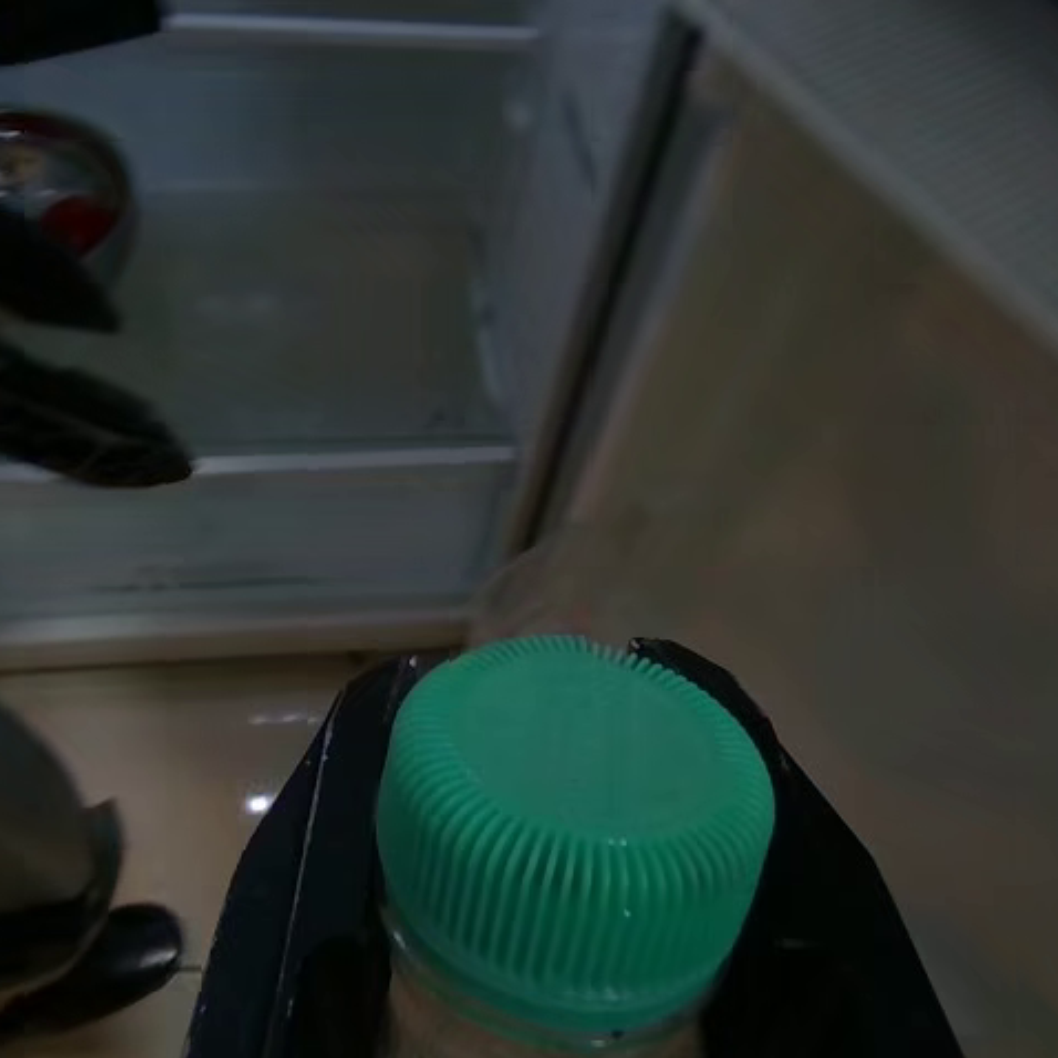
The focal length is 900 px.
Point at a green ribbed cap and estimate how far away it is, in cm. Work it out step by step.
Location: (574, 820)
Edge pixels: (386, 775), (751, 896)
Span in pixels = sqrt((751 - 386)**2 + (896 - 775)**2) = 385 px
Real span ~ 2.8 cm
Distance = focal length * real span / span in pixels = 900 * 2.8 / 385 = 6.5 cm
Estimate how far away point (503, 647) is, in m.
0.080
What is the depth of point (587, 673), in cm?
7.6
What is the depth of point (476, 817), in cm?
6.3
